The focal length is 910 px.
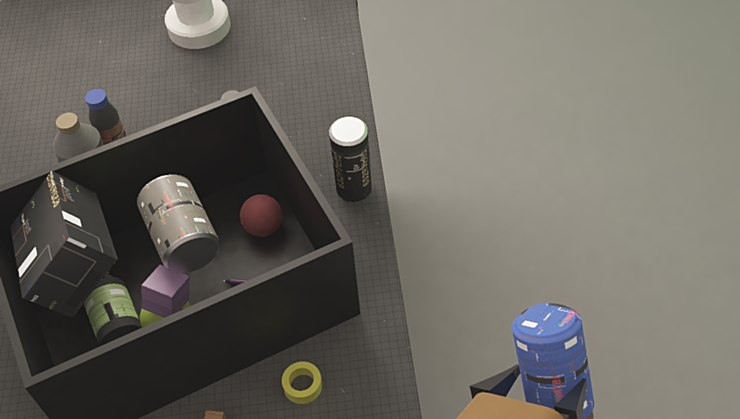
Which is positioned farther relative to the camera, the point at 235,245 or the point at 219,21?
the point at 219,21

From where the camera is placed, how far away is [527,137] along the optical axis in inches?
93.91

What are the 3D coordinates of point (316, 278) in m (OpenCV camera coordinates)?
(-0.065, 0.085, 1.106)

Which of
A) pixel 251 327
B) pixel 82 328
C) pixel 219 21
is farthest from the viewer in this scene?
pixel 219 21

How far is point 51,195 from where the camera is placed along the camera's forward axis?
1135 mm

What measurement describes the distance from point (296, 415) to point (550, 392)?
13.32 inches

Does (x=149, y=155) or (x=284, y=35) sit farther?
(x=284, y=35)

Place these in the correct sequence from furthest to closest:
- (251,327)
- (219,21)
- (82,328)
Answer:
(219,21)
(82,328)
(251,327)

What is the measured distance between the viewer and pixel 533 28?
263.7 cm

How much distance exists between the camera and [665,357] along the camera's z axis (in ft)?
6.506

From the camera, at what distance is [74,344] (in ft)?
3.970

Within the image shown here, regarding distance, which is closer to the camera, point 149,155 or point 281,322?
point 281,322

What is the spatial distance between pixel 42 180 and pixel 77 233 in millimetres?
153

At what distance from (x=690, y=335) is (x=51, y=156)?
1.396m

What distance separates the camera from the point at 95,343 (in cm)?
120.9

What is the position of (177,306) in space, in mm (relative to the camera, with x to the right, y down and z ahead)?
(-243, 123, 1142)

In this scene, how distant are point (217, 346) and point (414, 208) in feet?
3.944

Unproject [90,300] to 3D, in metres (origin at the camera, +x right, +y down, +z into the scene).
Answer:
(-0.361, 0.118, 1.170)

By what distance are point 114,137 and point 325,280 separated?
45.2cm

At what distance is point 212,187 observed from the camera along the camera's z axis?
1.343 m

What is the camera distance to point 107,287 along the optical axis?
1.175 meters

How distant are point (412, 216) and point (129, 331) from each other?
3.864 ft

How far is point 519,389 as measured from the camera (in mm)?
1954
